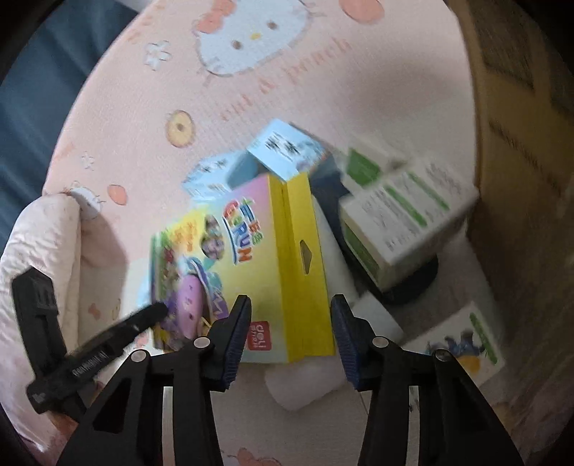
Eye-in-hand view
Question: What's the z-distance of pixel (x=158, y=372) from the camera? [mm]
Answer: 60 millimetres

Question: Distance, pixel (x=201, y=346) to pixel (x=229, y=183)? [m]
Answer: 0.224 metres

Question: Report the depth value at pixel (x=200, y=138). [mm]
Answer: 316 millimetres

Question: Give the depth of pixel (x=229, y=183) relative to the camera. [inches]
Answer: 10.4 inches

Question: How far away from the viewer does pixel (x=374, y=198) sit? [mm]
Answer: 120 millimetres

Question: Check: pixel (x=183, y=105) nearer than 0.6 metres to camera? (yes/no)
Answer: Yes

